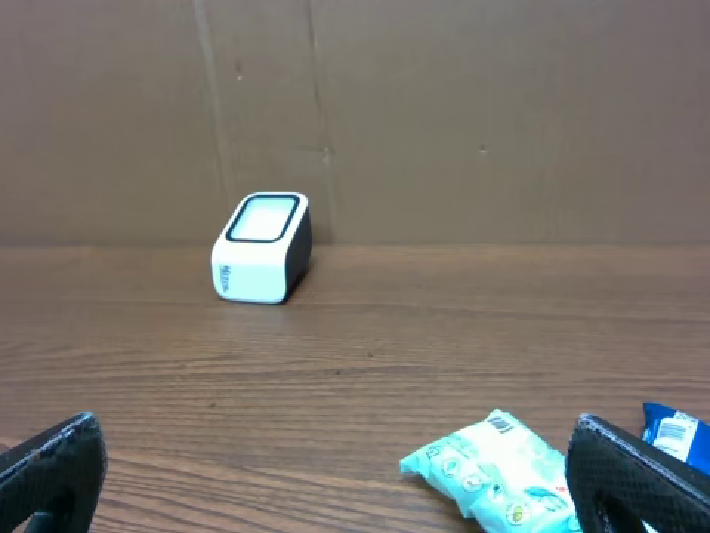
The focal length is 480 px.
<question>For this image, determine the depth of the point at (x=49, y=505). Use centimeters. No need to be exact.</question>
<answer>8 centimeters</answer>
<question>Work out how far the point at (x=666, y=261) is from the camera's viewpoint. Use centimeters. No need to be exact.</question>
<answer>54 centimeters</answer>
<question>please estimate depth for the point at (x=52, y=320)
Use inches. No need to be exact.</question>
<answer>21 inches</answer>
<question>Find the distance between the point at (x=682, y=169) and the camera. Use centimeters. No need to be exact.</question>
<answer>54 centimeters</answer>
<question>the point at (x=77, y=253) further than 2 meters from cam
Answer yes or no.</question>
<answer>no</answer>
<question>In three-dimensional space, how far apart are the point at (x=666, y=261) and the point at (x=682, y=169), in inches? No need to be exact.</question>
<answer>4 inches</answer>
